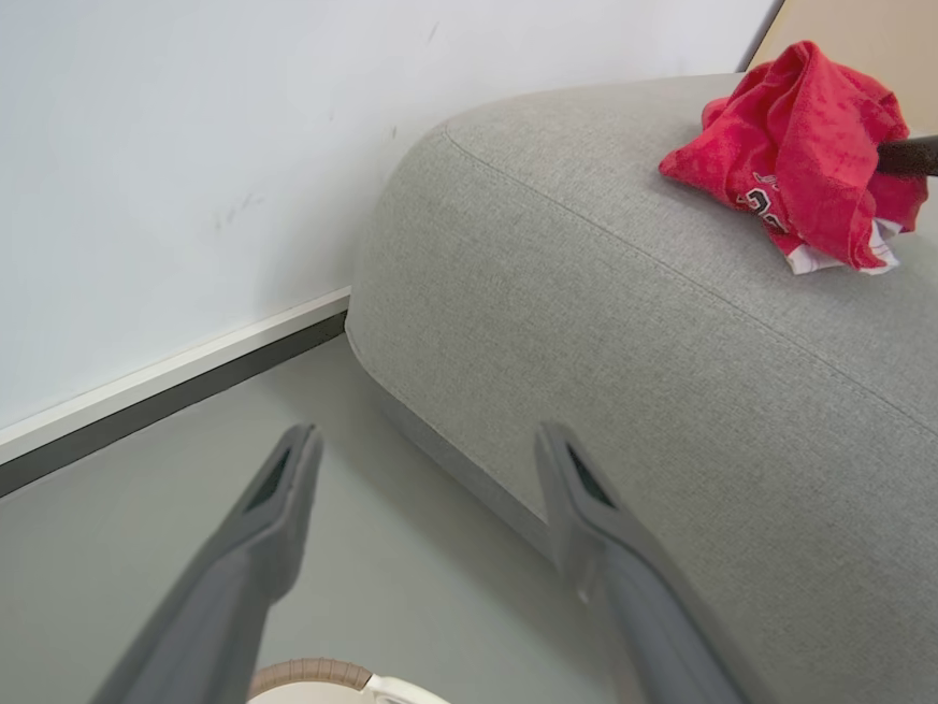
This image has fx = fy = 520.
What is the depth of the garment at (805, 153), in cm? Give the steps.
Actual size ~ 14.0 cm
Edge pixels: (728, 96), (908, 231)
Size in the image = sqrt((908 - 728)**2 + (231 - 96)**2) = 225 px
Distance from the camera = focal length * actual size / size in the image = 520 * 14.0 / 225 = 32.4 cm
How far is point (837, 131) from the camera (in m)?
0.285
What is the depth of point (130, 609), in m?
0.423
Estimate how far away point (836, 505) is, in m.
0.290
